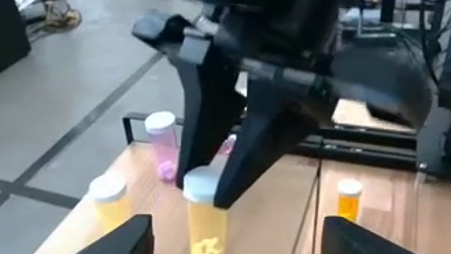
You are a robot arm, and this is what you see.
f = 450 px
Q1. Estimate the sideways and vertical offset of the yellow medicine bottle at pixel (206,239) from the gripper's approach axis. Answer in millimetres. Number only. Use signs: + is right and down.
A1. [-10, 77]

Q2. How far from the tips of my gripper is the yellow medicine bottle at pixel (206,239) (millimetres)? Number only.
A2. 153

